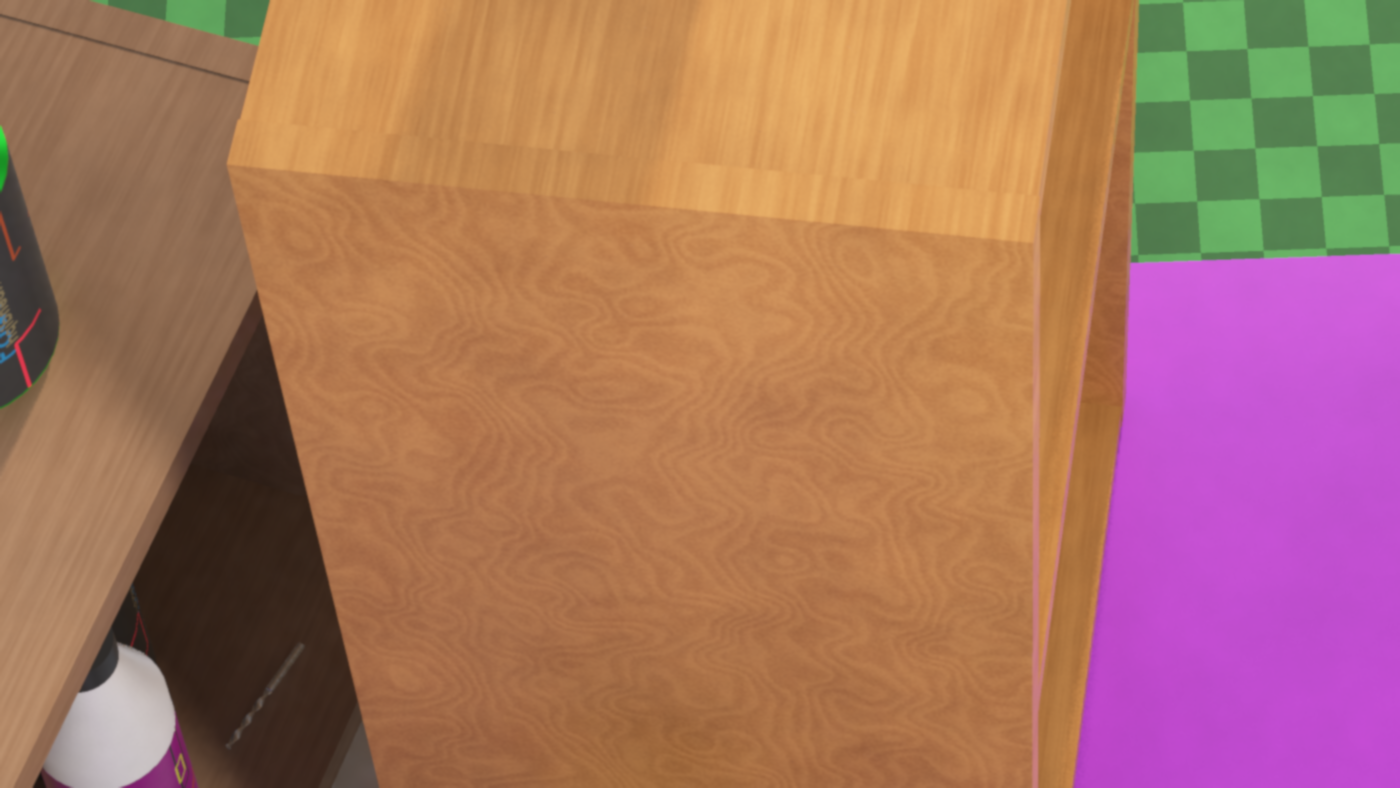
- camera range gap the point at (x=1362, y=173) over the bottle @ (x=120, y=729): 1.41 metres
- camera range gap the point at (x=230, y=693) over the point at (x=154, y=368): 0.28 metres
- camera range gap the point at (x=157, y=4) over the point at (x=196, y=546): 1.36 metres
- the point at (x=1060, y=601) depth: 1.96 metres
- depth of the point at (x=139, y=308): 1.70 metres
